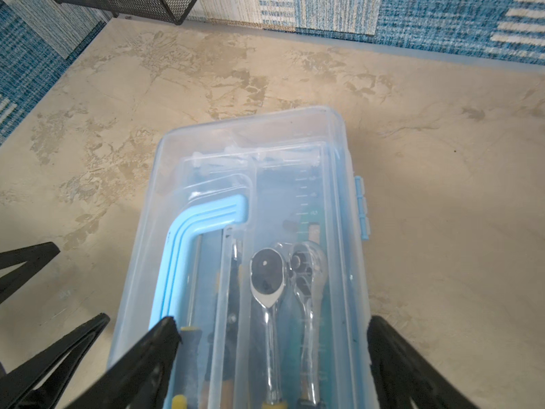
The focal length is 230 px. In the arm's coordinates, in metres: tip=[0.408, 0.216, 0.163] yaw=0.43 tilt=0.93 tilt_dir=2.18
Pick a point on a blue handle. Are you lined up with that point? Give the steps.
Blue handle: at (206, 217)
Where the gripper would land if lowered straight down: (303, 325)
Error right in the picture ≈ -0.044 m
Error up in the picture ≈ 0.059 m
Picture right, in the arm's axes = (cos(yaw), sin(yaw)) = (cos(0.43), sin(0.43)) = (0.909, 0.417)
Picture up, in the arm's axes = (-sin(yaw), cos(yaw)) = (-0.417, 0.909)
Move = error right · picture right + error up · picture up = -0.044 · (0.909, 0.417) + 0.059 · (-0.417, 0.909) = (-0.065, 0.035) m
Target = tip + move = (0.408, 0.216) + (-0.065, 0.035) = (0.343, 0.251) m
Distance to move = √((-0.065)² + 0.035²) = 0.074 m
Lined up (within 0.02 m)? 0.074 ≥ 0.02, so no
